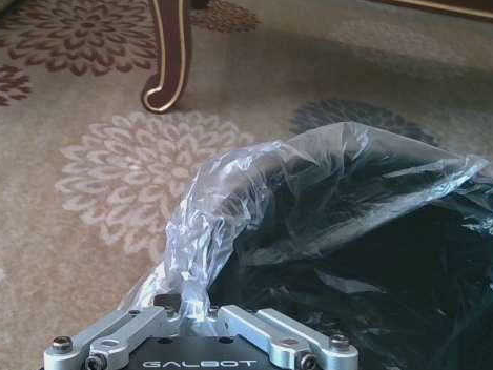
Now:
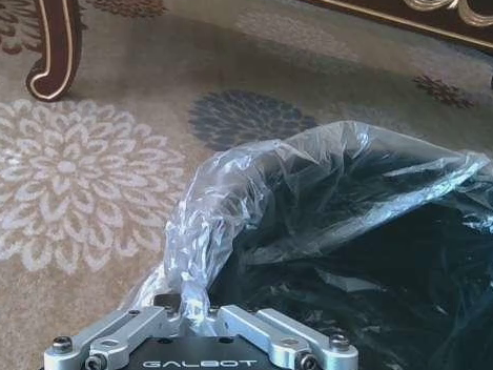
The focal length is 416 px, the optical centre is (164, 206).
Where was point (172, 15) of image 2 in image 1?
[266, 28]
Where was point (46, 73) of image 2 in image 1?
[160, 87]
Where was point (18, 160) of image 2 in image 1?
[138, 166]
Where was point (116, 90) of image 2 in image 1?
[219, 102]
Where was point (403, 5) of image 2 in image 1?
out of view
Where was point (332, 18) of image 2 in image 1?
[433, 20]
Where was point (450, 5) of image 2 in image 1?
out of view
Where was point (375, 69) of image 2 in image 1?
[485, 72]
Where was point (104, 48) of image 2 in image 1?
[205, 63]
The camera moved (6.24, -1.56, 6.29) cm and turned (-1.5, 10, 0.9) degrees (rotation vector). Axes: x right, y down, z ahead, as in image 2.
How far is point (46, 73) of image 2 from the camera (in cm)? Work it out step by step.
Match in image 1: (160, 87)
Lens distortion: small
Without the rotation = (160, 87) rotated by (1.5, -10, -0.9) degrees = (84, 74)
Disparity in x = 84 - 46 = 38 px
Pixels from centre = 84 - 164 = -80 px
Depth = (focal length × move right - pixels from centre × move ahead) / disparity = (416 × 6.24 - (-80) × 6.29) / 38 = (2595.84 - (-503.2)) / 38 = 3099.04 / 38 = 81.6 cm
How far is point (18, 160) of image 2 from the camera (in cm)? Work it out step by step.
Match in image 1: (138, 166)
Lens distortion: small
Without the rotation = (138, 166) rotated by (1.5, -10, -0.9) degrees = (63, 155)
Disparity in x = 63 - 18 = 45 px
Pixels from centre = 63 - 164 = -101 px
Depth = (focal length × move right - pixels from centre × move ahead) / disparity = (416 × 6.24 - (-101) × 6.29) / 45 = (2595.84 - (-635.29)) / 45 = 3231.13 / 45 = 71.8 cm
